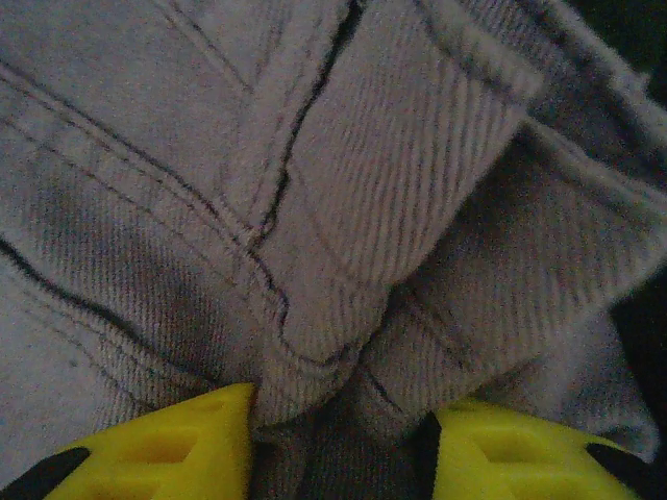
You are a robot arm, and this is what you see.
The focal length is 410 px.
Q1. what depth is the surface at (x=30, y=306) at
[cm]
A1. 8.5

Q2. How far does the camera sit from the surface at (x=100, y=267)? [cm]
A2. 8.4

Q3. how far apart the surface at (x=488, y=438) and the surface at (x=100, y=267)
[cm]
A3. 8.1

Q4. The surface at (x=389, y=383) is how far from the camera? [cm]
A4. 7.4

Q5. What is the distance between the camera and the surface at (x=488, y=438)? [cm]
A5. 7.0

